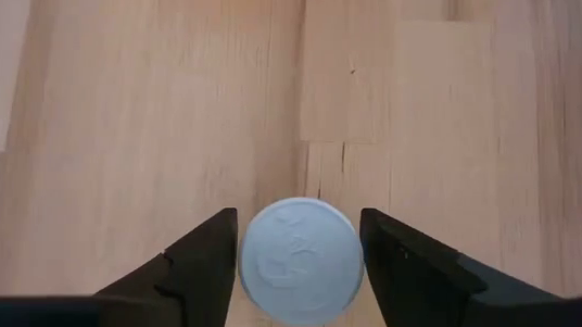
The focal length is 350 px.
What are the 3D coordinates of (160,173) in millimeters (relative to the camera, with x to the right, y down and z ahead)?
(-60, 5, 160)

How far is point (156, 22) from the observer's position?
0.561 ft

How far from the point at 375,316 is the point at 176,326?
0.122 meters

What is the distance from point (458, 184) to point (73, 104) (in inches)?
7.30

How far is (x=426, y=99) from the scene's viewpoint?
173 millimetres

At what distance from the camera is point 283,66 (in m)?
0.171

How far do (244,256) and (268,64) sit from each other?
4.26 inches

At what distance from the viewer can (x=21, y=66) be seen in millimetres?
164

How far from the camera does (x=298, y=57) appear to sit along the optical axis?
0.172m

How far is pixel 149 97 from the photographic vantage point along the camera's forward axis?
165 millimetres

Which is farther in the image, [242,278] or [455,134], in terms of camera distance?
[455,134]

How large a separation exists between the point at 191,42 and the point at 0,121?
98mm

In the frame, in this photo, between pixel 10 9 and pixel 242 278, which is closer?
pixel 242 278

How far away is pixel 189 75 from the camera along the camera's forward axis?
168mm

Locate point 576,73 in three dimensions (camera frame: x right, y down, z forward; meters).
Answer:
(0.139, -0.044, 0.179)

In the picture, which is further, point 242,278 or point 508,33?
point 508,33

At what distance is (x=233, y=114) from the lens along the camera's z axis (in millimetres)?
166

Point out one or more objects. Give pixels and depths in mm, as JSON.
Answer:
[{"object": "small white bottle", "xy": [301, 261], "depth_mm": 89}]
